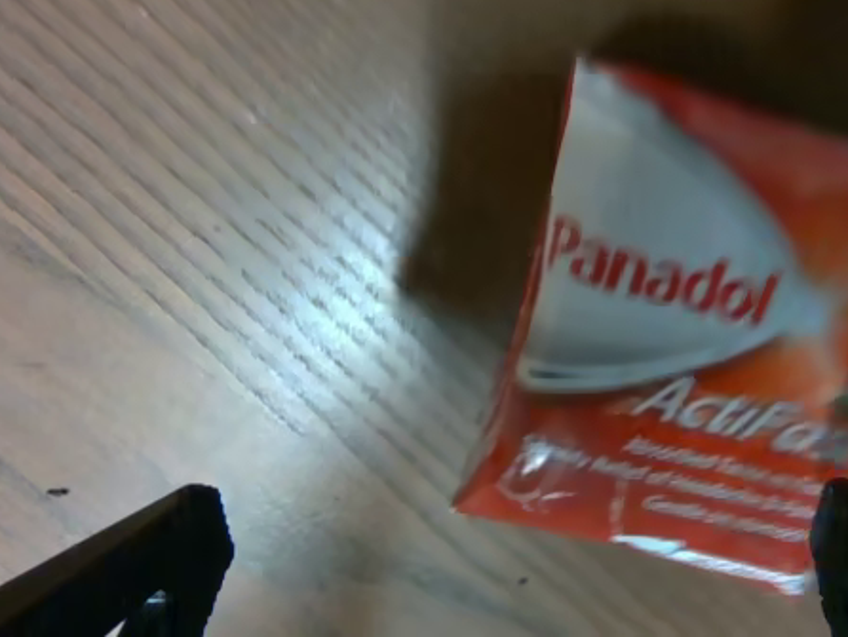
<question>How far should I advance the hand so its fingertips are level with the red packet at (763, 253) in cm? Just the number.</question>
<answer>1.6</answer>
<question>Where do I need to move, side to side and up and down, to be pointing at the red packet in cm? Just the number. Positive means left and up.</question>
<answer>-4.0, +3.7</answer>
